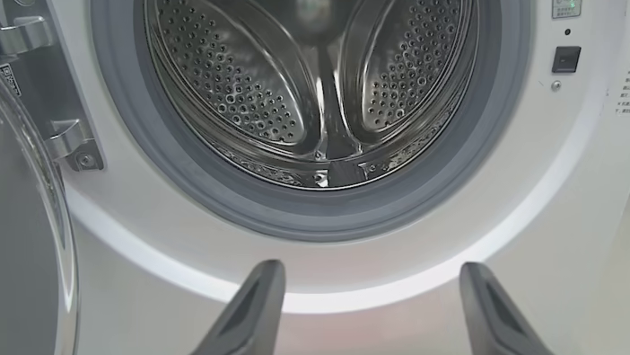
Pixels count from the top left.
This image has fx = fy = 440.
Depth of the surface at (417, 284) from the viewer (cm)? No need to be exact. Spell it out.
Forty-four centimetres
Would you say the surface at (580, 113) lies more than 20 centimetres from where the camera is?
Yes
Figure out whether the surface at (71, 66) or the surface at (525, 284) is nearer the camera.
The surface at (71, 66)
